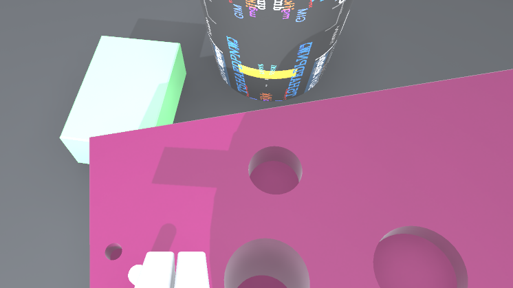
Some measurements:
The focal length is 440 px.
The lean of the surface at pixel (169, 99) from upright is 0°.
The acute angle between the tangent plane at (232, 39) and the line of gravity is 6°.
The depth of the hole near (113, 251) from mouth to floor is 7 millimeters.
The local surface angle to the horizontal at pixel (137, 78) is 0°.
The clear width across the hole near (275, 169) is 20 millimeters.
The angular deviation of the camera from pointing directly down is 29°.
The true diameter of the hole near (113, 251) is 6 millimeters.
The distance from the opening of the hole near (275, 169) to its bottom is 13 millimeters.
